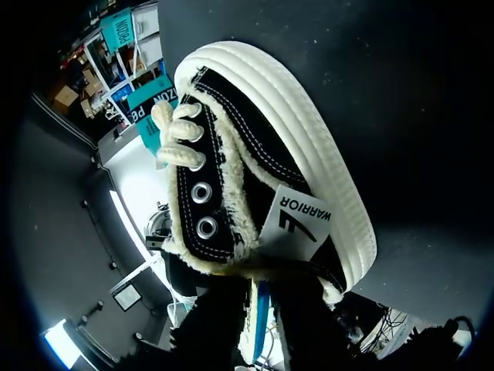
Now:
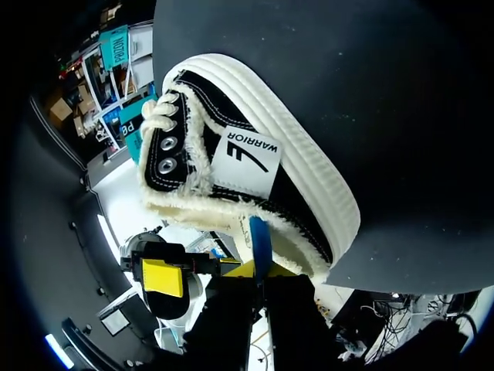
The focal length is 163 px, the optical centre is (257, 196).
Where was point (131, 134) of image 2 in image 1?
[142, 120]
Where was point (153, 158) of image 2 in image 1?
[187, 216]
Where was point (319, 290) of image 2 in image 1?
hidden
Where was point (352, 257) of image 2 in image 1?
[369, 282]
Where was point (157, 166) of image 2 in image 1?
[195, 228]
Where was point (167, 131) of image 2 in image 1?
[196, 170]
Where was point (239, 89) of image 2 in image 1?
[290, 115]
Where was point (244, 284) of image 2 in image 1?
moved
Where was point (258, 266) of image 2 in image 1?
moved
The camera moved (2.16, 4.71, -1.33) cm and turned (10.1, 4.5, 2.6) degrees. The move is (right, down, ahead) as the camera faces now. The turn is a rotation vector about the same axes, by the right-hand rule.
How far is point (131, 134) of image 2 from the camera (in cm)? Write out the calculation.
Same point in image 1: (142, 120)
Lens distortion: too large to triangulate
Depth ≈ 33.4 cm
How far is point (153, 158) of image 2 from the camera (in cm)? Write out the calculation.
Same point in image 1: (187, 216)
Lens distortion: too large to triangulate
Depth ≈ 8.1 cm
